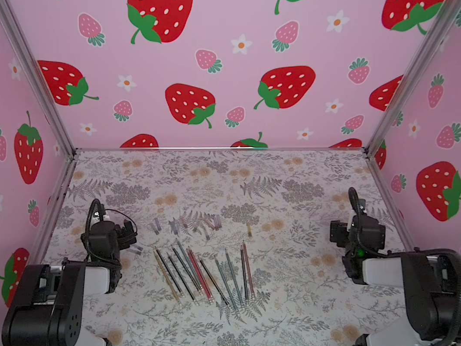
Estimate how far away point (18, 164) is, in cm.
94.3
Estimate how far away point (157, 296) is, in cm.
88.4
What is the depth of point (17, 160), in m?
0.94
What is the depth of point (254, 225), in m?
1.03
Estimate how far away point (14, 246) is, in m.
0.94
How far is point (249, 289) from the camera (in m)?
0.89
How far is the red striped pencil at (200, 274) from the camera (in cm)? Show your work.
Actual size ≈ 16.2 cm
Endpoints: (189, 249), (212, 300)
Size in pixels = sqrt((212 - 189)^2 + (300 - 249)^2) = 56 px
Focal length ≈ 320 px
Depth = focal length * actual size / size in pixels = 320 * 16.2 / 56 = 92.6 cm
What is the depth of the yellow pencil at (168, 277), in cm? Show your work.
Actual size ≈ 17.4 cm
Endpoints: (154, 251), (181, 303)
Size in pixels = sqrt((181 - 154)^2 + (303 - 251)^2) = 59 px
Depth = focal length * actual size / size in pixels = 320 * 17.4 / 59 = 94.4 cm
